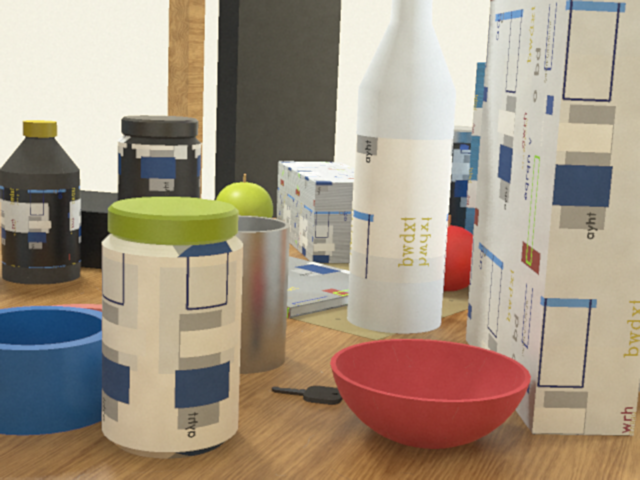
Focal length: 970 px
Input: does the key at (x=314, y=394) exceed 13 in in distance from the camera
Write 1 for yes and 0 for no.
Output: 1
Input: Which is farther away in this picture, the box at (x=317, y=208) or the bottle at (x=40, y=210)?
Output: box
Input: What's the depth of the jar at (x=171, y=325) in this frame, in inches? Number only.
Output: 19.0
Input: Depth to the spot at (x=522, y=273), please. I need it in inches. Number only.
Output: 23.1
